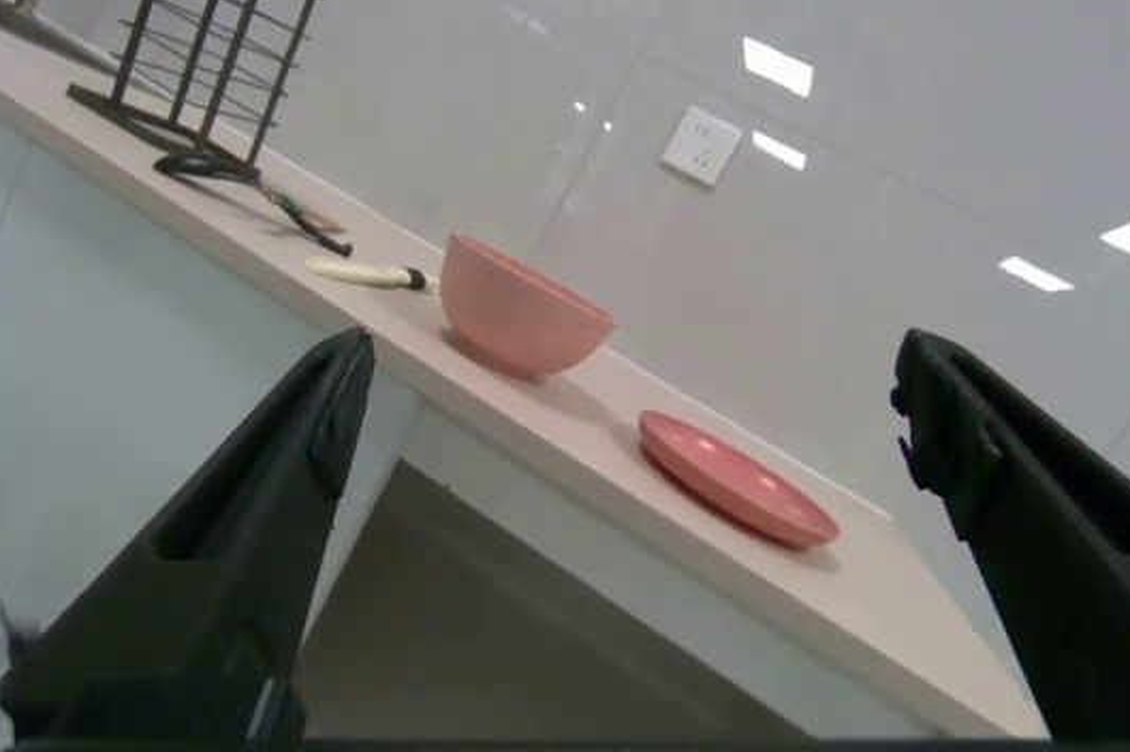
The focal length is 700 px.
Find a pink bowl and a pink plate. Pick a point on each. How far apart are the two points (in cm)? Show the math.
Pink bowl: pixel (532, 327), depth ≈ 48.1 cm
Pink plate: pixel (688, 462), depth ≈ 46.4 cm
Difference in the image plane ≈ 13.9 cm
Depth difference = 48.1 - 46.4 = 1.7 cm
Straight-line distance = √(difference in the image plane² + depth difference²) = √(13.9² + 1.7²) = 14.0 cm
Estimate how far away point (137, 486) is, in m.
0.516
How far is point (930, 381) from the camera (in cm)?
11.3
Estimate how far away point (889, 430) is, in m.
0.903
